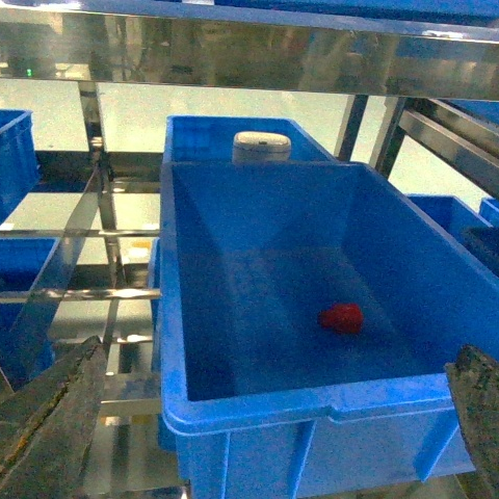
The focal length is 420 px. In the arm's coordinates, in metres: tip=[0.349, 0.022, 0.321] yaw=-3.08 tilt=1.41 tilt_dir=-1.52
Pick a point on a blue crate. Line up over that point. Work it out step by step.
Blue crate: pixel (286, 408)
Spot straight below the gripper: below the picture
Gap right in the picture ≈ 0.035 m
Gap up in the picture ≈ 0.092 m
Picture right, in the arm's axes = (cos(yaw), sin(yaw)) = (cos(-3.08), sin(-3.08)) = (-0.998, -0.062)
Picture up, in the arm's axes = (-sin(yaw), cos(yaw)) = (0.062, -0.998)
Move = gap right * picture right + gap up * picture up = 0.035 * (-0.998, -0.062) + 0.092 * (0.062, -0.998) = (-0.029, -0.094) m
Target = tip + move = (0.349, 0.022) + (-0.029, -0.094) = (0.320, -0.072) m
Length of the move = sqrt((-0.029)^2 + (-0.094)^2) = 0.098 m
Lined up before moving (within 0.02 m)? 0.098 >= 0.02, so no
